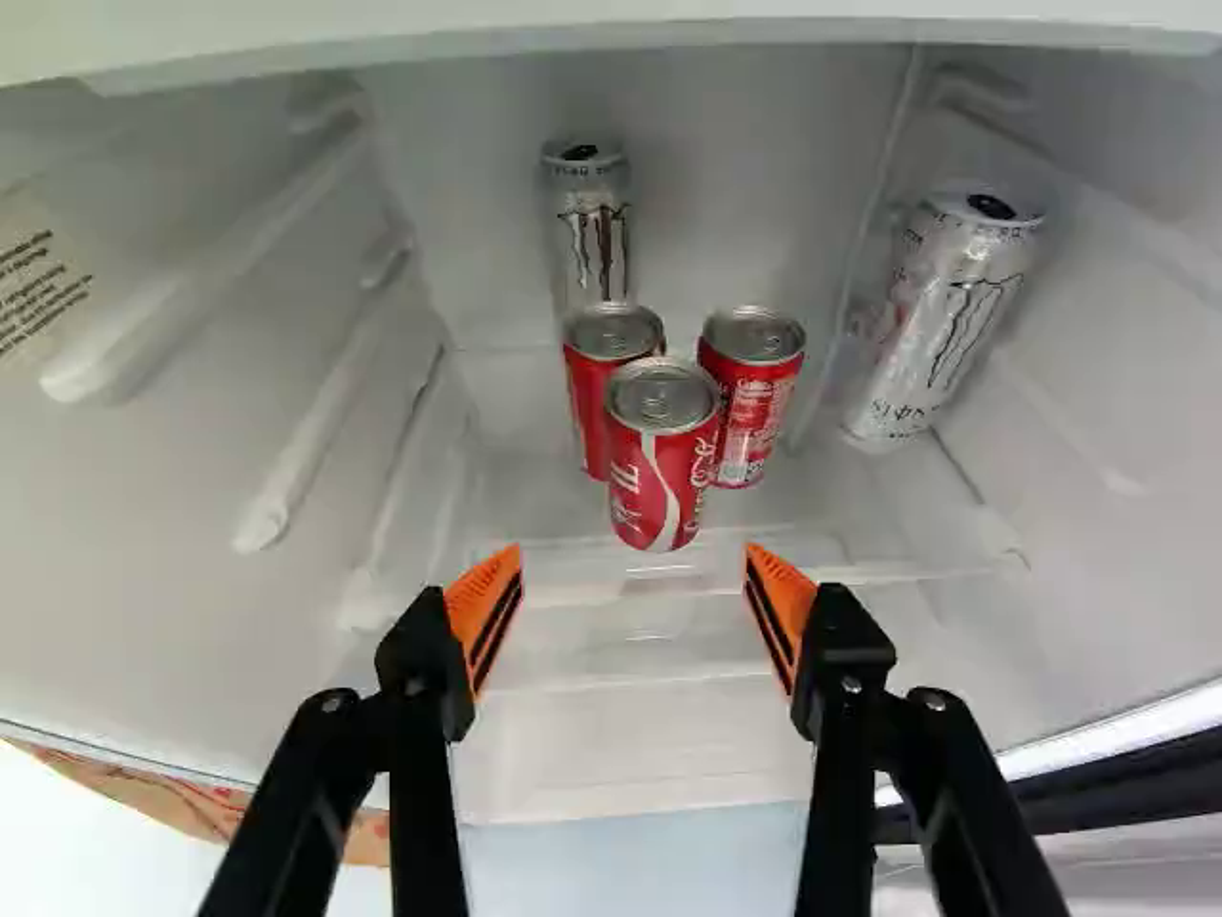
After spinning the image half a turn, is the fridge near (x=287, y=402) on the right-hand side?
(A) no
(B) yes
(B)
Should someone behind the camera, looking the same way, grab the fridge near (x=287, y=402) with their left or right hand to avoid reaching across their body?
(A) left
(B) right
(A)
